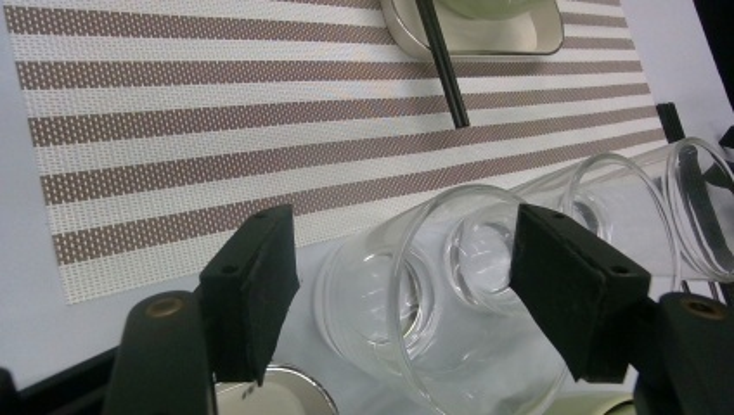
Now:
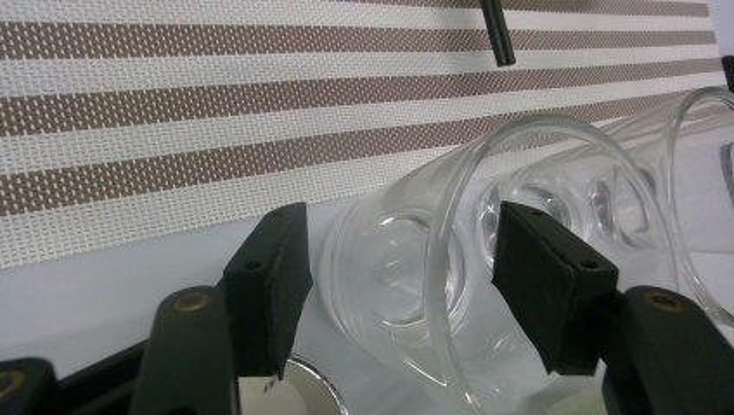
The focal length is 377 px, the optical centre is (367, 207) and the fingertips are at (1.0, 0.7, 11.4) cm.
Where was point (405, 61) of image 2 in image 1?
[380, 125]
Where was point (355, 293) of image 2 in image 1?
[343, 317]
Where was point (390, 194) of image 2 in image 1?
[372, 235]
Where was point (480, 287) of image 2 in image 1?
[448, 311]
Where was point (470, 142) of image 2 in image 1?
[438, 189]
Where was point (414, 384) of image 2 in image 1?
[398, 391]
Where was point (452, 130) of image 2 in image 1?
[421, 179]
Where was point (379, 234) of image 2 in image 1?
[363, 268]
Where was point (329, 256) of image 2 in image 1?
[321, 288]
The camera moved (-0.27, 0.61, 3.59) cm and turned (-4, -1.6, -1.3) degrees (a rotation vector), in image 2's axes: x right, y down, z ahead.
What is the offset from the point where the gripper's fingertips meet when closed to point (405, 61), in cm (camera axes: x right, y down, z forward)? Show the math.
Same point in image 1: (380, 125)
Lens distortion: small
With the camera's turn undone = (380, 125) rotated by (4, 1.6, 1.3) degrees = (393, 97)
Shift in y = 97 - 61 = 36 px
Pixels from centre = 97 - 207 = -110 px
Depth = (focal length × move down - pixels from centre × move ahead) / shift = (377 × 0.61 - (-110) × 3.59) / 36 = (229.97 - (-394.9)) / 36 = 624.87 / 36 = 17.4 cm
Right of the camera = (x - centre x) × depth / focal length = (405 - 367) × 17.4 / 377 = 1.8 cm
Down from the camera = (y - centre y) × depth / focal length = (61 - 207) × 17.4 / 377 = -6.7 cm
Offset = (right, down, depth) - fingertips = (1.8, -6.7, 17.4) - (1.0, 0.7, 11.4) = (0.8, -7.4, 6.0) cm
Between the fingers? no
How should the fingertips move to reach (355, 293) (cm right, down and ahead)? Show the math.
Same point in image 1: (343, 317)
Lens distortion: small
With the camera's turn undone = (343, 317) rotated by (4, 1.6, 1.3) degrees = (352, 288)
Shift in y = 288 - 293 = -5 px, too small to triangulate
Depth ≈ 14.7 cm
Right of the camera = (x - centre x) × depth / focal length = (355 - 367) × 14.7 / 377 = -0.5 cm
Down from the camera = (y - centre y) × depth / focal length = (293 - 207) × 14.7 / 377 = 3.4 cm
Offset = (right, down, depth) - fingertips = (-0.5, 3.4, 14.7) - (1.0, 0.7, 11.4) = (-1.5, 2.7, 3.3) cm
Between the fingers? no
